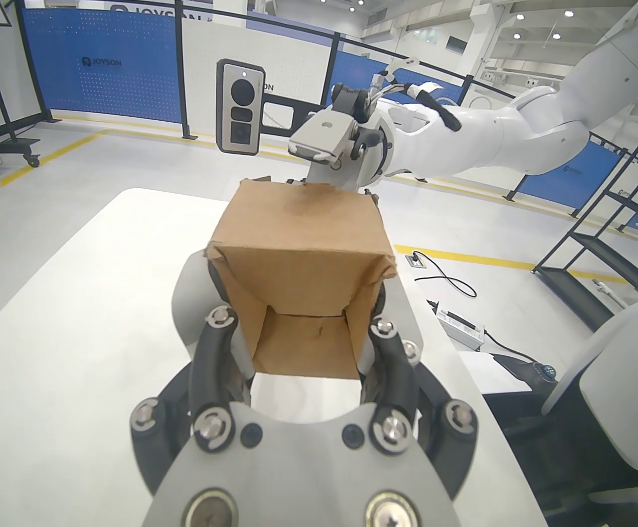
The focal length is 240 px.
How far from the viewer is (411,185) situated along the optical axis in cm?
287.2

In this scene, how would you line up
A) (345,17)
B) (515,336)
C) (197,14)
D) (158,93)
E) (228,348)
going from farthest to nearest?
(345,17), (158,93), (197,14), (515,336), (228,348)

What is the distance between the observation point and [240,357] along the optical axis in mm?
88

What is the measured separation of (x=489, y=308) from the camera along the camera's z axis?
1.42 metres

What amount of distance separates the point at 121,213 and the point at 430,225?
7.440 ft

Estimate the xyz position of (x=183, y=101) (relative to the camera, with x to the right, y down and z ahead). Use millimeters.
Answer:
(-1251, -1715, 2361)

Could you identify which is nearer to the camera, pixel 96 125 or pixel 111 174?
pixel 111 174

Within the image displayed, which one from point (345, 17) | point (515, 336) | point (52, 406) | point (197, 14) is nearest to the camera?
point (52, 406)

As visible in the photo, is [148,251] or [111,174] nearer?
[148,251]

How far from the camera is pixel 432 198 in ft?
8.73

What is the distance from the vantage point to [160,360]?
9.87 inches

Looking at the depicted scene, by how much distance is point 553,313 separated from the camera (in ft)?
4.87

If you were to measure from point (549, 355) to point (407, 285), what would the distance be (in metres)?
1.44

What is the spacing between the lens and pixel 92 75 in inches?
83.72

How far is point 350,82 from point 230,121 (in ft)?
9.25

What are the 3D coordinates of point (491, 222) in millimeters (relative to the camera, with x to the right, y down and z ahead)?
(1971, -481, 2438)

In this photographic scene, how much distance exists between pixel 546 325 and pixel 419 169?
5.966ft

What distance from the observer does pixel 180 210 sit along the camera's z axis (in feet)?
1.53

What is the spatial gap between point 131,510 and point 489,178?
4260 mm

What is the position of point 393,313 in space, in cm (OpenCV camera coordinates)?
(3.5, 1.8, 9.4)

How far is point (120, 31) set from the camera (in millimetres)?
1928

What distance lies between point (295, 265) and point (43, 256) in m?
1.57

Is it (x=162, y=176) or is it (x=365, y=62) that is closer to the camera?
(x=162, y=176)
